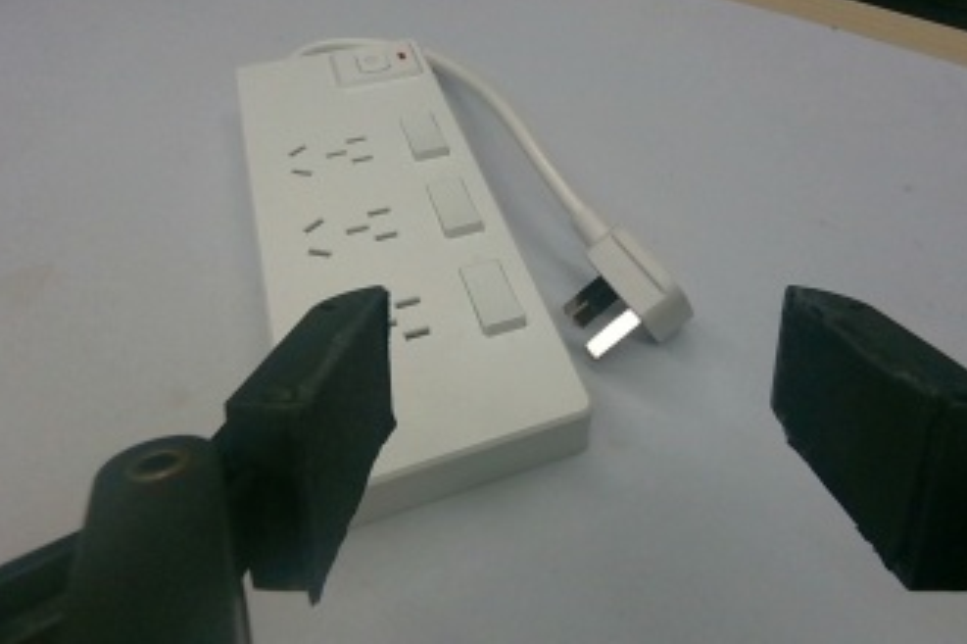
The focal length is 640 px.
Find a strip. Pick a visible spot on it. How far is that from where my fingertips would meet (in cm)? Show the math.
Where the fingertips would meet: pixel (575, 327), depth ≈ 11.2 cm
Strip: pixel (345, 204), depth ≈ 23.4 cm
Ahead = object depth - fingertip depth = 23.4 - 11.2 = 12.2 cm
Right of the fingertips ≈ -7.5 cm
Down from the fingertips ≈ -3.8 cm
Distance = √(ahead² + right² + down²) = √(12.2² + (-7.5)² + (-3.8)²) = 14.8 cm
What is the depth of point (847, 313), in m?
0.088
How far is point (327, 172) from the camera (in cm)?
24.4
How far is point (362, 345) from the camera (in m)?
0.086
